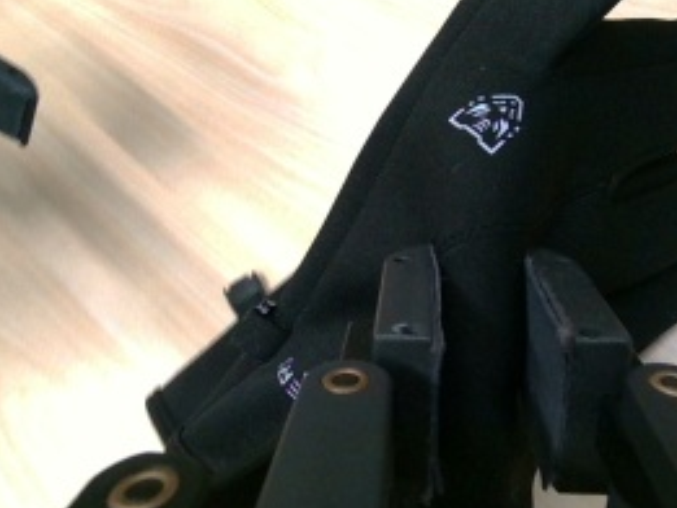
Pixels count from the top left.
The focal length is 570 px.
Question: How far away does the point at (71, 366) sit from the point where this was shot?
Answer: Looks like 23.1 centimeters.

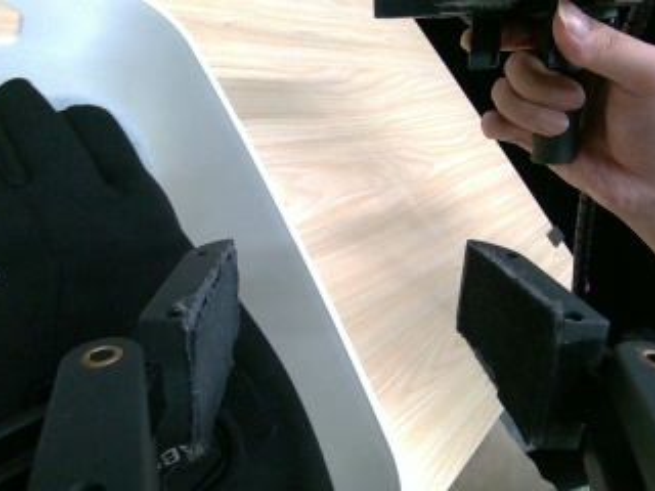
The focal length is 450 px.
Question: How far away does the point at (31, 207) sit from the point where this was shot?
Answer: Looks like 14.1 centimeters.

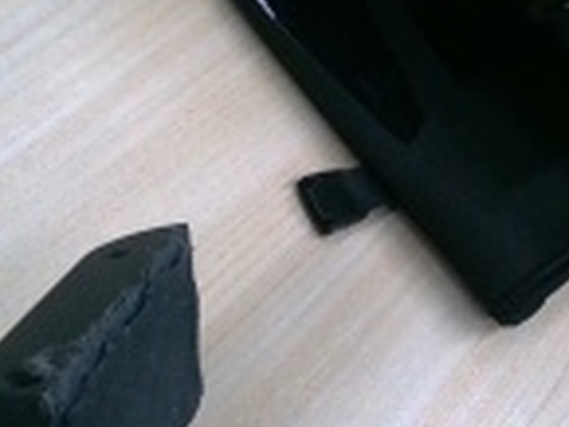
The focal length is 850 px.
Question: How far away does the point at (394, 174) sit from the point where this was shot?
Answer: Looks like 19.2 centimeters.

